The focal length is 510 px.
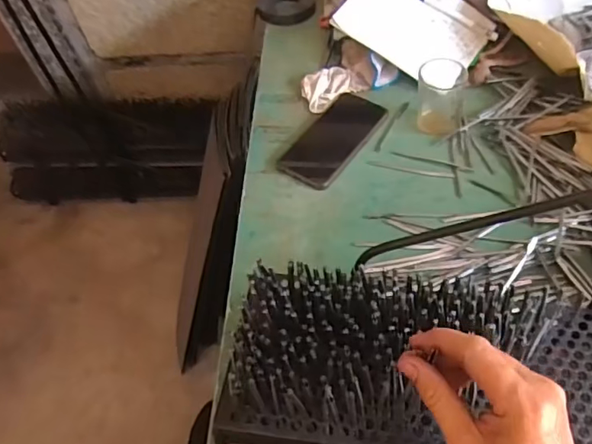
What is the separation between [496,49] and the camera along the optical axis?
743 millimetres

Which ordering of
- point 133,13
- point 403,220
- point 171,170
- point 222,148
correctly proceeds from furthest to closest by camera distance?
1. point 171,170
2. point 133,13
3. point 222,148
4. point 403,220

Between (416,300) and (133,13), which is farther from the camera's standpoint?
(133,13)

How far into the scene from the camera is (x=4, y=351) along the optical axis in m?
1.224

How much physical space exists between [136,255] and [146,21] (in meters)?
0.544

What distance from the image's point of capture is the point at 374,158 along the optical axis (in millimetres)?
642

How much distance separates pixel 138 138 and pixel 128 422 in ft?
2.050

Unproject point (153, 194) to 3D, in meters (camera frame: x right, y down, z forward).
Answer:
(-0.370, -0.070, 1.375)

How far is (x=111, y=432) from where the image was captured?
3.532 feet

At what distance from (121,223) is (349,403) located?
1.110m

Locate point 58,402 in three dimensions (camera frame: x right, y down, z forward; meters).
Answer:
(-0.510, 0.390, 1.140)

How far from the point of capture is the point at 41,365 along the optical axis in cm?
119.0

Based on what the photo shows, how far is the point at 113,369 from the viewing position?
45.51 inches

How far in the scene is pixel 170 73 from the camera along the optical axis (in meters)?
1.303

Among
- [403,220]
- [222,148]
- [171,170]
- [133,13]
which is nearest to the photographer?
[403,220]

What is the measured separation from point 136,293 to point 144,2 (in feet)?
2.148

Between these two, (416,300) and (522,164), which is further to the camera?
(522,164)

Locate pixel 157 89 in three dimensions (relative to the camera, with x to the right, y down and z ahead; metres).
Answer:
(-0.349, -0.336, 1.337)

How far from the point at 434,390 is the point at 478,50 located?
1.954 ft

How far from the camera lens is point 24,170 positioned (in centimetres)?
142.9

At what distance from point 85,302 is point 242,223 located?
0.794 meters

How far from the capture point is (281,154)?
2.180 feet
